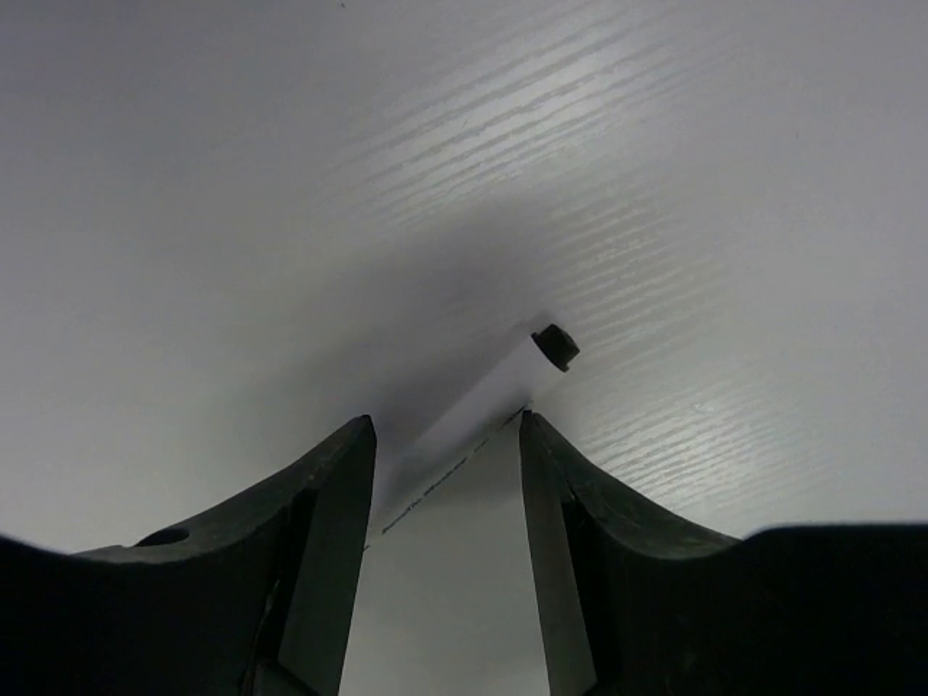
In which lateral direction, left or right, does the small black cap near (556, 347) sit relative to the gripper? Measured against the claw, the small black cap near (556, 347) lies right.
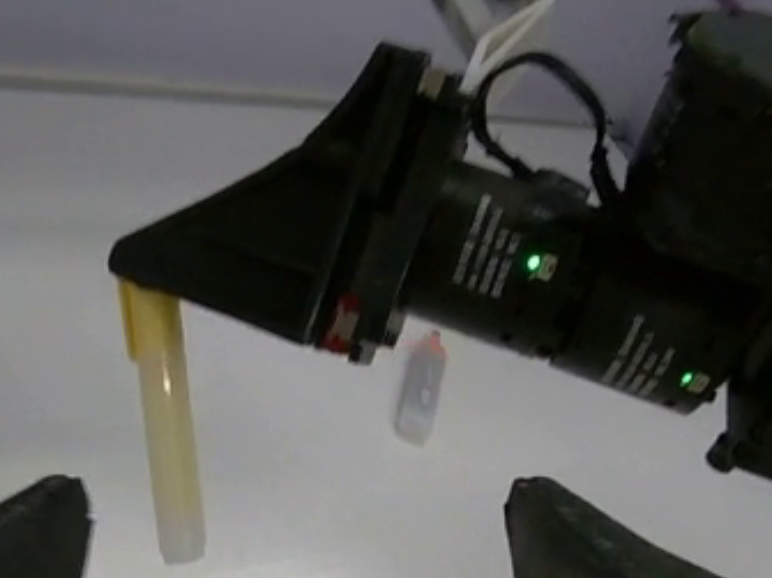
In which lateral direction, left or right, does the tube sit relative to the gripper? Measured against the claw, the tube lies left.
